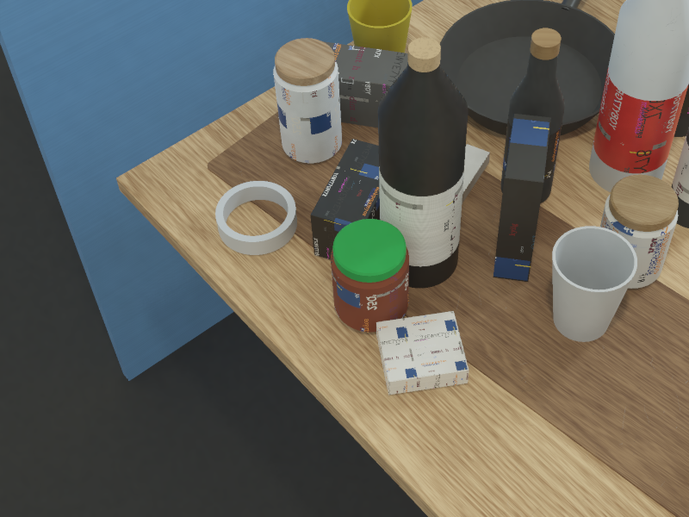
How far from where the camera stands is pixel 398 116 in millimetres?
1037

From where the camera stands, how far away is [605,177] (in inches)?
50.75

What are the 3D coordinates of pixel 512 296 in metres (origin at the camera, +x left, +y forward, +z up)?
(-0.186, 1.208, -0.042)

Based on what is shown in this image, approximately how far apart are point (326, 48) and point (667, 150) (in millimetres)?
408

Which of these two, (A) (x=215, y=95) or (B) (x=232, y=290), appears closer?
(B) (x=232, y=290)

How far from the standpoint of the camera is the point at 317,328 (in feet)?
3.922

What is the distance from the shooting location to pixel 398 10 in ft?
4.627

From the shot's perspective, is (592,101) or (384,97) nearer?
(384,97)

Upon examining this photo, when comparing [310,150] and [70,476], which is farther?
[70,476]

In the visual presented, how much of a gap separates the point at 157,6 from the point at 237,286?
0.497 metres

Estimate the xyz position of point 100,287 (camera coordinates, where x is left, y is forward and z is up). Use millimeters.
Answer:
(405, 1812, -48)

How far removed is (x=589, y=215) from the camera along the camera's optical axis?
1279 millimetres

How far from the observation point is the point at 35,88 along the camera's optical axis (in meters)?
1.469

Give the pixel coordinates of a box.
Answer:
[521,196]

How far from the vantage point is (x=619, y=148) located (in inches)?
48.88

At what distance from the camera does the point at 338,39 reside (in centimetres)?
182.1

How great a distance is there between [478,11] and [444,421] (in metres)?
0.598

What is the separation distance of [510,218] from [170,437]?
101.5 centimetres
